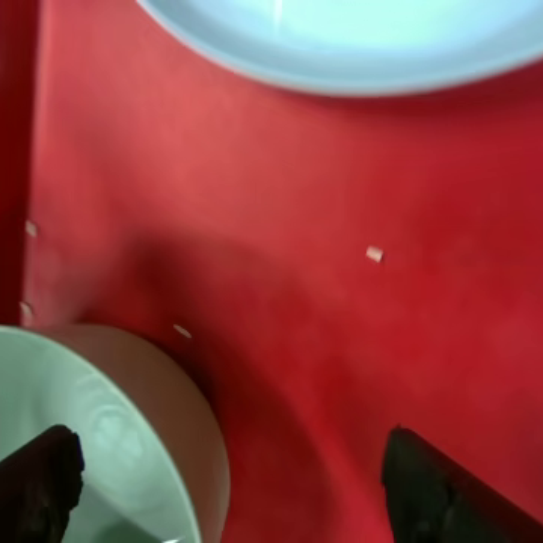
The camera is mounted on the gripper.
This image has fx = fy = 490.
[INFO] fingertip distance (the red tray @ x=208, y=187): 9 cm.
